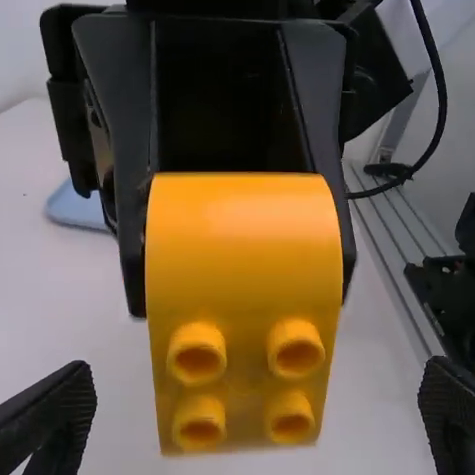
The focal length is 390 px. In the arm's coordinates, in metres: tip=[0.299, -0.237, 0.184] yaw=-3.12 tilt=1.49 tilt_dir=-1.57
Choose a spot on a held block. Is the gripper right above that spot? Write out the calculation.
Held block: pixel (243, 246)
Spot straight below the gripper: (258, 380)
Offset right in the image ≈ -0.010 m
Offset up in the image ≈ -0.011 m, after correcting for the viewing angle (in raw pixels, the point is above the landing spot)
Image right, in the arm's axes = (cos(yaw), sin(yaw)) = (cos(-3.12), sin(-3.12)) = (-1.000, -0.022)
Image up, in the arm's axes = (-sin(yaw), cos(yaw)) = (0.022, -1.000)
Move = offset right × image right + offset up × image up = -0.010 × (-1.000, -0.022) + (-0.011) × (0.022, -1.000) = (0.010, 0.011) m
Goal = tip + move = (0.299, -0.237) + (0.010, 0.011) = (0.309, -0.226) m
Length of the move = √(0.010² + 0.011²) = 0.015 m
Lined up (within 0.02 m)? 0.015 < 0.02, so yes
